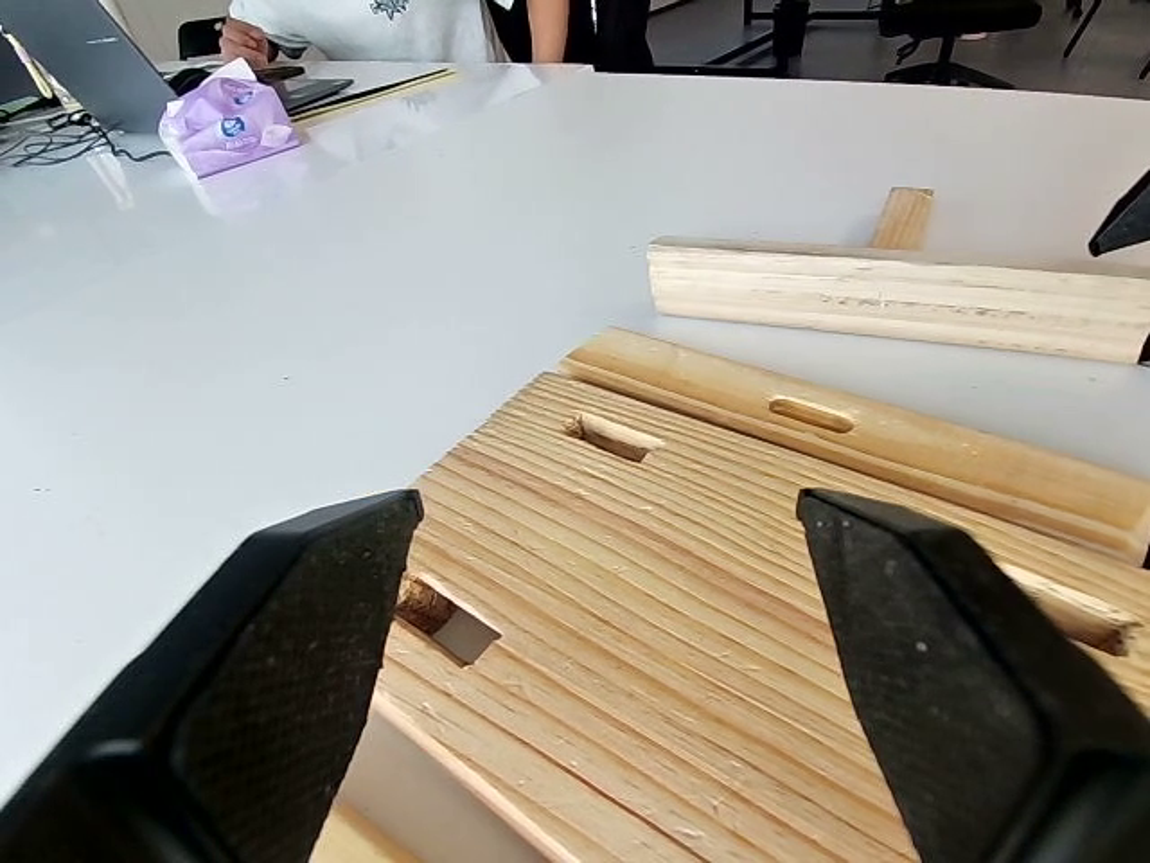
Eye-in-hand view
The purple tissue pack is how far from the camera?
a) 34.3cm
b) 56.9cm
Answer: b
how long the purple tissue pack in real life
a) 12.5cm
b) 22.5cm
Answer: a
